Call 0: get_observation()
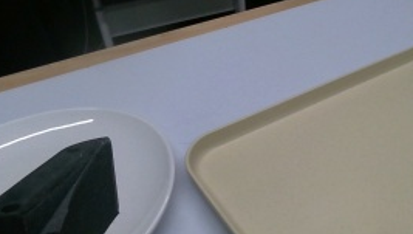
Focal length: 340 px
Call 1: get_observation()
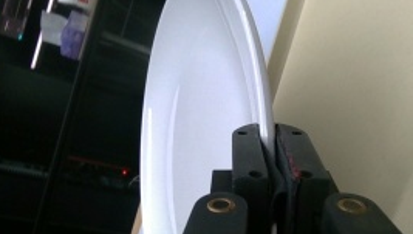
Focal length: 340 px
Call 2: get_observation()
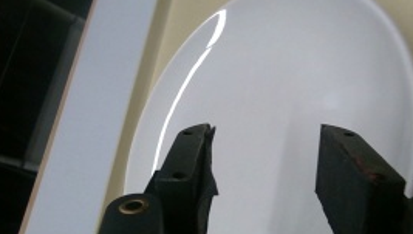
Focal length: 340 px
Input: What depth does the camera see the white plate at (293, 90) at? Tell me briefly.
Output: It's about 0.189 meters away.
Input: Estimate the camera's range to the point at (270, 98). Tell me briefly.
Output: Approximately 0.200 meters.
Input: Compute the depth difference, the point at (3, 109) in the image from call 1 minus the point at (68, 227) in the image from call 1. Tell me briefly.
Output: Roughly 0.383 meters farther from the camera.
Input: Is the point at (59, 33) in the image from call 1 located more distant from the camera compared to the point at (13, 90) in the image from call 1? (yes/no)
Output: No.
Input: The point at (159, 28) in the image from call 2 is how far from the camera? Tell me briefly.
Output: Somewhere near 0.322 meters.
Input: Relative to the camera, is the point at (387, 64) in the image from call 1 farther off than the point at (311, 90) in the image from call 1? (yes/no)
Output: No.
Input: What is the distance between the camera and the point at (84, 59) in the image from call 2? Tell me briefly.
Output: It's 0.484 meters away.
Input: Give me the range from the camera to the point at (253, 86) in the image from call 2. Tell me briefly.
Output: I'd say 0.214 meters.
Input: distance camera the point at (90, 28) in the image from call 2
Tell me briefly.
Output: Around 0.511 meters.
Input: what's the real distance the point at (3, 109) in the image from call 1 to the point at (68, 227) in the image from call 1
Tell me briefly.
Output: Around 0.727 meters, point to point.
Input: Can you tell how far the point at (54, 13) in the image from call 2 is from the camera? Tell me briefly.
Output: The camera is 1.755 meters from the point at (54, 13) in the image from call 2.
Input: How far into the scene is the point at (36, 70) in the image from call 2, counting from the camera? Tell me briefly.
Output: 1.701 meters from the camera.
